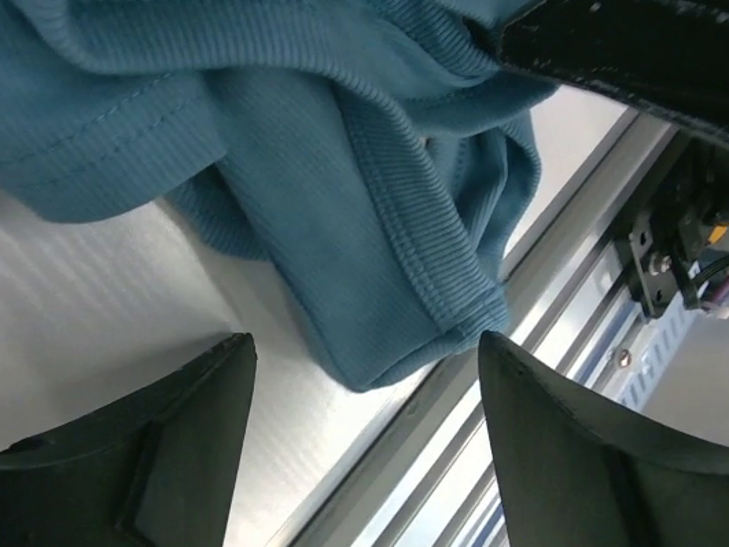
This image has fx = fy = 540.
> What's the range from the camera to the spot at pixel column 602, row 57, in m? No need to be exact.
0.13 meters.
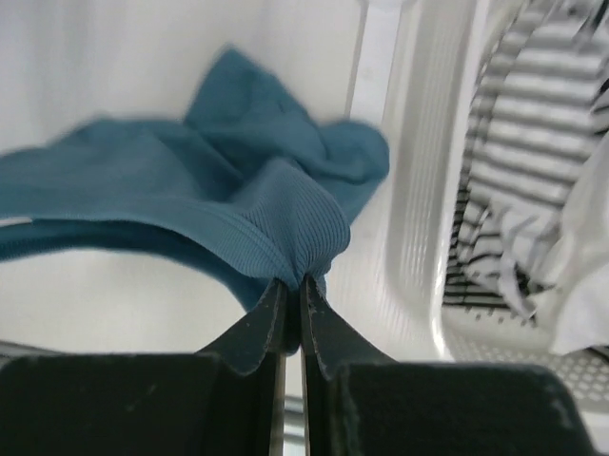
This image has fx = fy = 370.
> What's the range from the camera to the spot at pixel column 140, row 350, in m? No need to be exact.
0.38 meters.
